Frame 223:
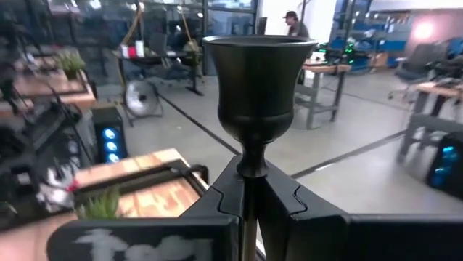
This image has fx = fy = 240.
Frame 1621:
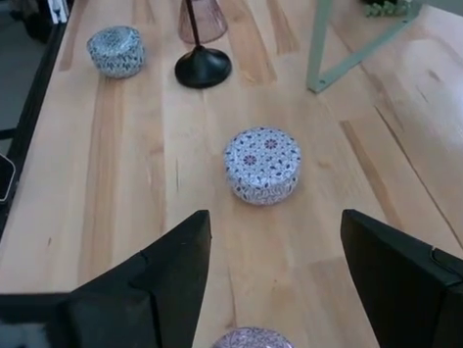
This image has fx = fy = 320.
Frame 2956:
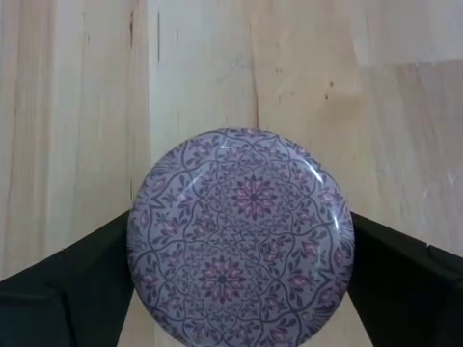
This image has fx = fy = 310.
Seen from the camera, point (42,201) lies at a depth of 13cm.
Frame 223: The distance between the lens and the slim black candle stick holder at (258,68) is 7cm.
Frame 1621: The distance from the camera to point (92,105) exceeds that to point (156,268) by 31cm.
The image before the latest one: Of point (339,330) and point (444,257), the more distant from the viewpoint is point (339,330).
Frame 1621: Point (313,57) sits 31cm from the camera.
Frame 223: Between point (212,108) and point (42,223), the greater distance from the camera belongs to point (212,108).
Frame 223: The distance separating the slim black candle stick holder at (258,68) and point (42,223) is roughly 66cm.
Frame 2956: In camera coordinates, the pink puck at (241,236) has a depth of 8cm.
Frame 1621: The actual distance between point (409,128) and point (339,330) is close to 20cm.
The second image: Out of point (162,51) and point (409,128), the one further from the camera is point (162,51).
